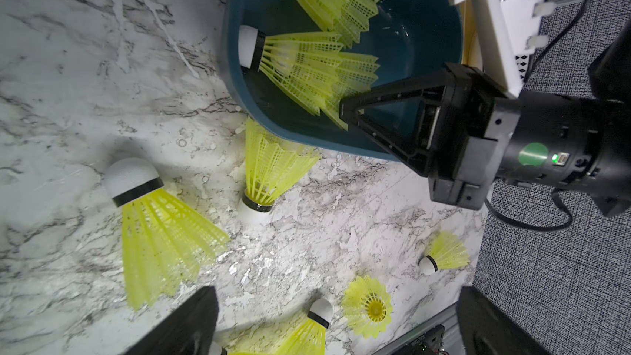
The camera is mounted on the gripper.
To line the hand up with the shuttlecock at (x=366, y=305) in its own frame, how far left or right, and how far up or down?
right 4.5cm / down 22.5cm

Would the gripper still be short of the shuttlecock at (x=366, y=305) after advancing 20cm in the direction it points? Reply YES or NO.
NO

